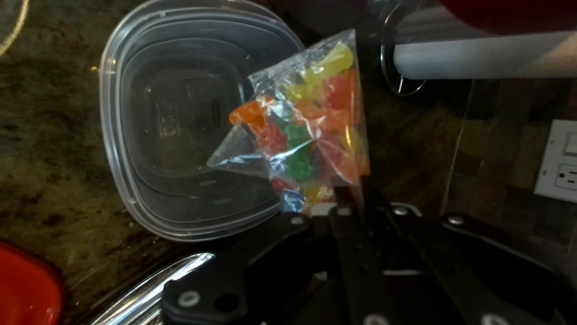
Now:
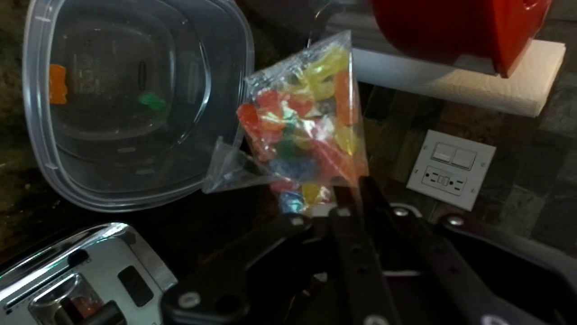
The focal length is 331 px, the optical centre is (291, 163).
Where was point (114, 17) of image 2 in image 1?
[185, 65]
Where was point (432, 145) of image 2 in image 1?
[563, 138]
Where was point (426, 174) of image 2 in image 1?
[560, 174]
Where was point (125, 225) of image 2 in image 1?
[212, 255]
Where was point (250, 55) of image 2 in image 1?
hidden
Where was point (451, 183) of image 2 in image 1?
out of view
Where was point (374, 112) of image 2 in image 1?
[476, 111]
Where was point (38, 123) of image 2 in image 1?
[117, 164]
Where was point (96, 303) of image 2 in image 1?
out of view
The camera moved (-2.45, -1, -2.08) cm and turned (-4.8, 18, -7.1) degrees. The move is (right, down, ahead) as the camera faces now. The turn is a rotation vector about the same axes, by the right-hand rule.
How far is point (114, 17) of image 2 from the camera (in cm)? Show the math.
Same point in image 1: (185, 65)
Lens distortion: small
Corrected for the turn = (185, 65) rotated by (4.8, -18, 7.1) degrees = (65, -8)
Parallax in x = 65 - 114 = -49 px
Pixels from centre = 65 - 291 = -226 px
Depth = (focal length × move right - pixels from centre × move ahead) / parallax = (331 × (-2.45) - (-226) × (-2.08)) / (-49) = (-810.95 - 470.08) / (-49) = -1281.03 / (-49) = 26.1 cm
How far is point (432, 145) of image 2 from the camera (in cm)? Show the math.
Same point in image 1: (563, 138)
Lens distortion: small
Corrected for the turn = (563, 138) rotated by (4.8, -18, 7.1) degrees = (424, 139)
Parallax in x = 424 - 432 = -8 px, too small to triangulate
Estimated depth ≈ 60.2 cm
